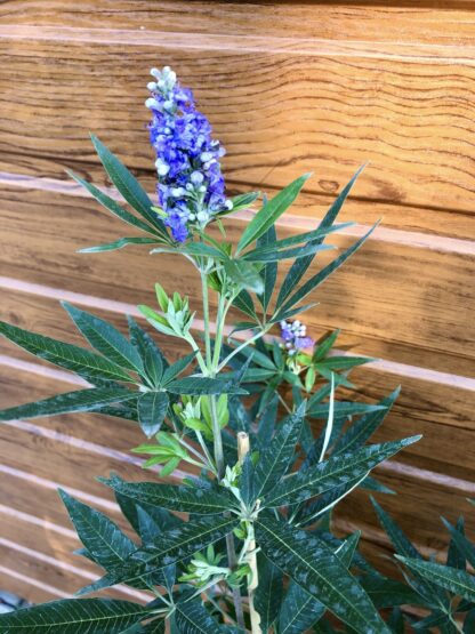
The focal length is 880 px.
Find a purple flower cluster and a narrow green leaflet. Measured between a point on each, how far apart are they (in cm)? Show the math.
Purple flower cluster: at (184, 158), depth ≈ 46.6 cm
Narrow green leaflet: at (168, 550), depth ≈ 47.2 cm
Gap in the image plane ≈ 20.8 cm
Depth gap = 47.2 - 46.6 = 0.6 cm
Straight-line distance = √(gap in the image plane² + depth gap²) = √(20.8² + 0.6²) = 20.8 cm
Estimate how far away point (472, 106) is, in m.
0.59
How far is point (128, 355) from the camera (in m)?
0.51
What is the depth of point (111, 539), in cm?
58.3
